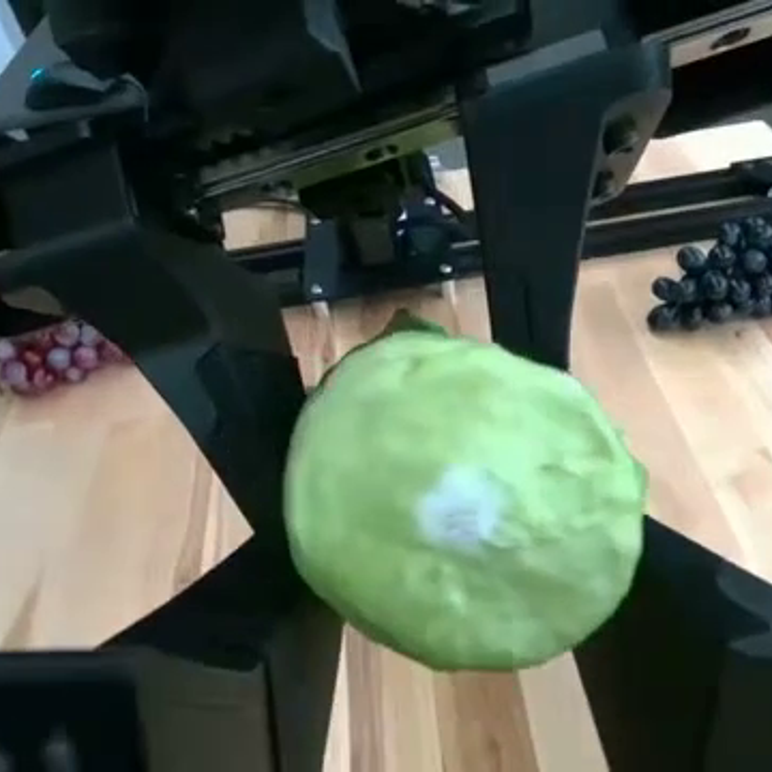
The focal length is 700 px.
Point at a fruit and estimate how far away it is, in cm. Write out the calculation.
Pixel: (487, 511)
Endpoints: (292, 441), (633, 572)
Apparent span = √((633 - 292)² + (572 - 441)²) = 365 px
True span ≈ 4.0 cm
Distance from the camera = focal length · true span / apparent span = 700 · 4.0 / 365 = 7.7 cm
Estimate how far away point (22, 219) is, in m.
0.12
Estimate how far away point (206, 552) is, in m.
0.43
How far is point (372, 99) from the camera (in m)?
0.12
